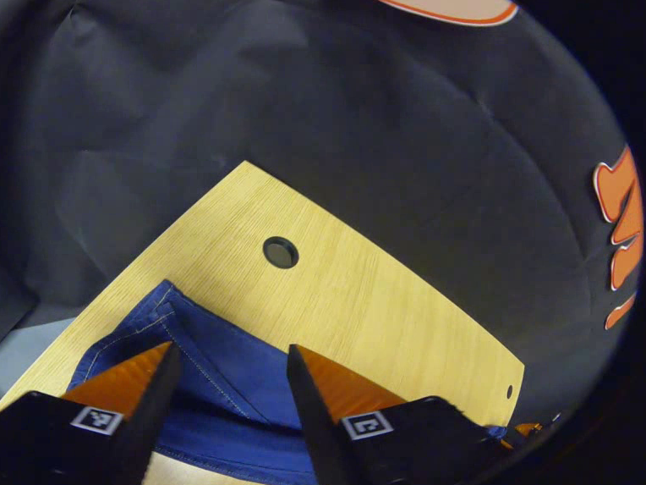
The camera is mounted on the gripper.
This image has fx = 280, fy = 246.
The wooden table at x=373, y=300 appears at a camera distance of forty-seven centimetres.
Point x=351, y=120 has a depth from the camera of thirty-seven centimetres.
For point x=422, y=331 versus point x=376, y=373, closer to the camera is point x=376, y=373.
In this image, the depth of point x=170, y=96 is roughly thirty-five centimetres.
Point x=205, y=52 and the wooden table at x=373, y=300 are fifty-four centimetres apart.
